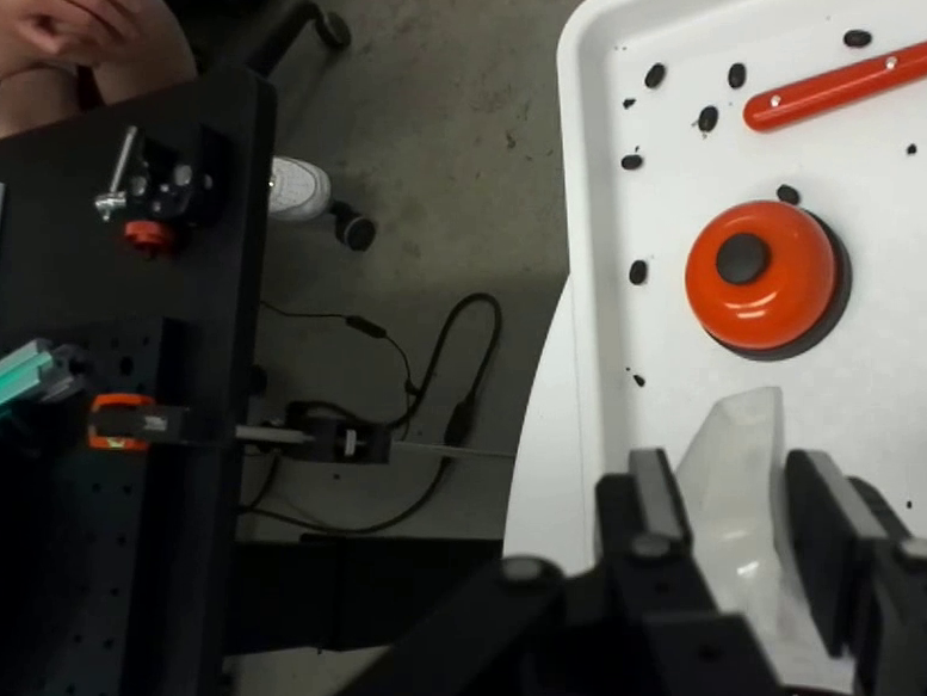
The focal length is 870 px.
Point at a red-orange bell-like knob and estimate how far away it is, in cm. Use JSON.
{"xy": [764, 278], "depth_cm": 36.8}
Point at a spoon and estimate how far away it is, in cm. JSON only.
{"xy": [851, 88], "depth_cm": 38.7}
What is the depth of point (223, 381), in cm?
43.4
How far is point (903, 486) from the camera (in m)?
0.367
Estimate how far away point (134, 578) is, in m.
0.424
